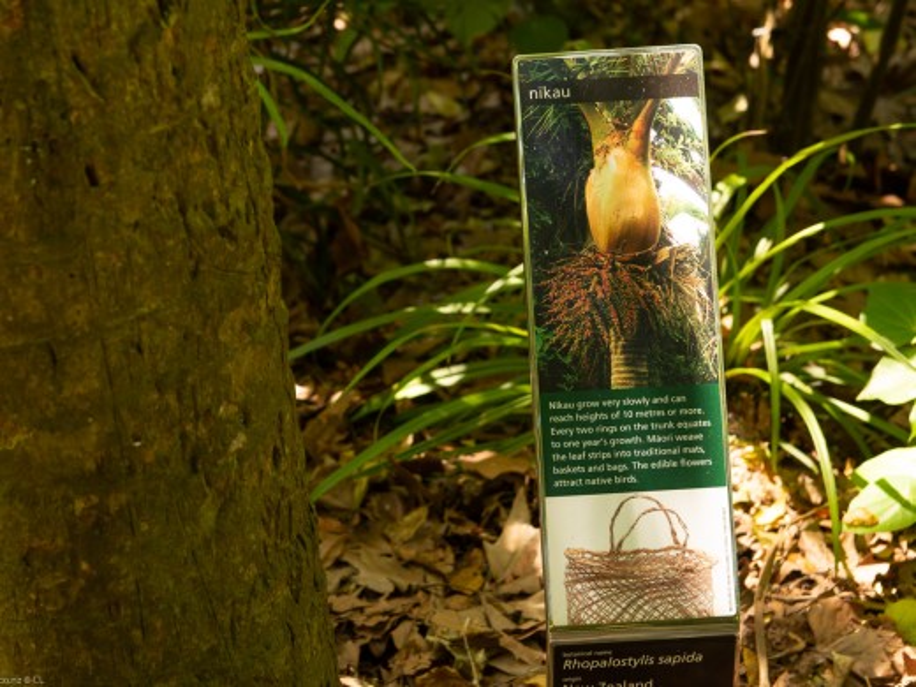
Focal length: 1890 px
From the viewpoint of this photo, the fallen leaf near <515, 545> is 1.33 m away.
